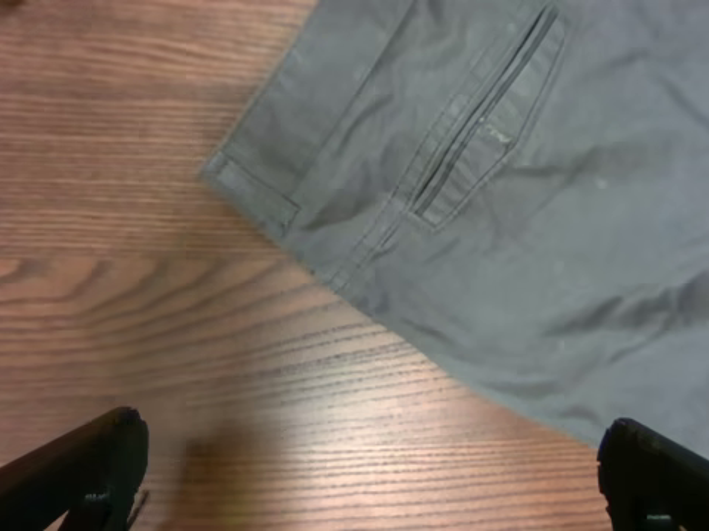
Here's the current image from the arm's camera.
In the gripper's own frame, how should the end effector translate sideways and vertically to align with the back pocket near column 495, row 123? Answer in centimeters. right: 6.5 cm, up: 2.7 cm
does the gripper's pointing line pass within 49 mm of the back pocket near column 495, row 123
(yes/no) no
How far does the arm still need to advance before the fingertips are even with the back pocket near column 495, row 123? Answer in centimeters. 20.1 cm
